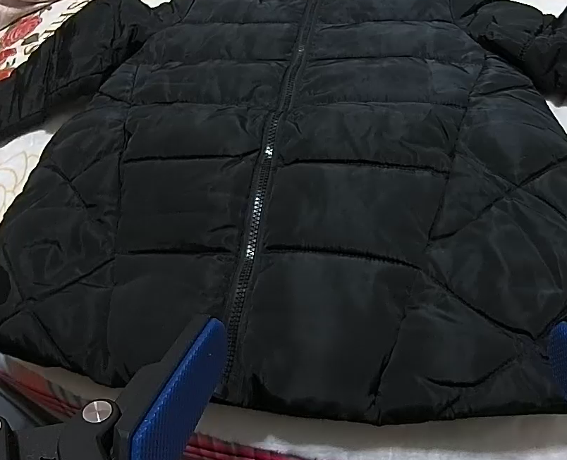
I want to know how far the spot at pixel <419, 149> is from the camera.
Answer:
about 322 millimeters
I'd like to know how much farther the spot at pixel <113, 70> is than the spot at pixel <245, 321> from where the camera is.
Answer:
about 206 millimeters
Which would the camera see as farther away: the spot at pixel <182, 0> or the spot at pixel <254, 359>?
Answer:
the spot at pixel <182, 0>
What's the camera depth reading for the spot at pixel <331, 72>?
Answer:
about 403 millimeters
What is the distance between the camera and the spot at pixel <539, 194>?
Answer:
about 271 millimeters
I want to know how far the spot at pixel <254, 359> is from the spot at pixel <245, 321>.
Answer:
about 27 millimeters
